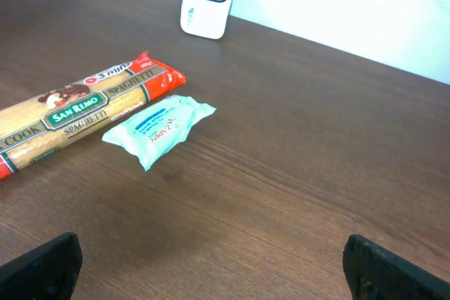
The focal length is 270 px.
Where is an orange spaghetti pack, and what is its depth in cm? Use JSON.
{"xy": [0, 142], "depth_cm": 28.9}
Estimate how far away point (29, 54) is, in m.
0.445
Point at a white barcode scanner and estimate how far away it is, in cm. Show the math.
Location: (203, 24)
Opposite edges: (181, 19), (227, 19)
Size in the image = 227 - 181 = 46 px
Real size: about 9.1 cm
Distance = focal length * real size / size in the image = 270 * 9.1 / 46 = 53.4 cm
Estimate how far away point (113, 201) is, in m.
0.296
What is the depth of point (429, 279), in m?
0.063
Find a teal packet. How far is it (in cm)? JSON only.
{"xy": [156, 129], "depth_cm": 32.5}
